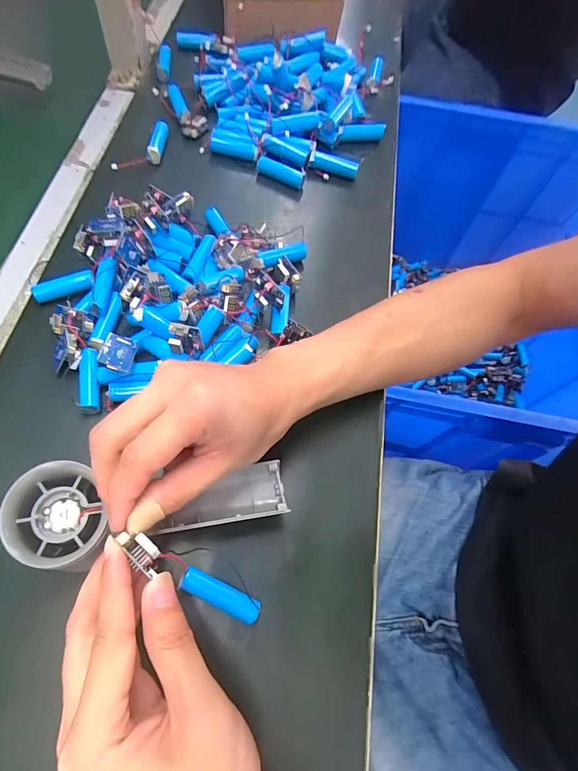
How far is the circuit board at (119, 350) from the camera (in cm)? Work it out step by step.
Opposite edges: (100, 347), (134, 360)
True size ~ 2.6 cm
Apparent size = sqrt((134 - 100)**2 + (360 - 347)**2) = 36 px
Focal length ~ 390 px
Distance from the camera = focal length * true size / apparent size = 390 * 2.6 / 36 = 28.2 cm
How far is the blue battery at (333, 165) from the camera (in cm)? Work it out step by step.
Opposite edges: (309, 158), (357, 172)
True size ~ 5.0 cm
Apparent size = sqrt((357 - 309)**2 + (172 - 158)**2) = 50 px
Distance from the camera = focal length * true size / apparent size = 390 * 5.0 / 50 = 39.0 cm
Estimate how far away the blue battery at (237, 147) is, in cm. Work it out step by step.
Opposite edges: (210, 139), (258, 153)
True size ~ 5.2 cm
Apparent size = sqrt((258 - 210)**2 + (153 - 139)**2) = 50 px
Distance from the camera = focal length * true size / apparent size = 390 * 5.2 / 50 = 40.6 cm
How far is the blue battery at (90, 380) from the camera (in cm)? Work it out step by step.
Opposite edges: (89, 347), (89, 413)
True size ~ 5.0 cm
Apparent size = 413 - 347 = 66 px
Distance from the camera = focal length * true size / apparent size = 390 * 5.0 / 66 = 29.5 cm
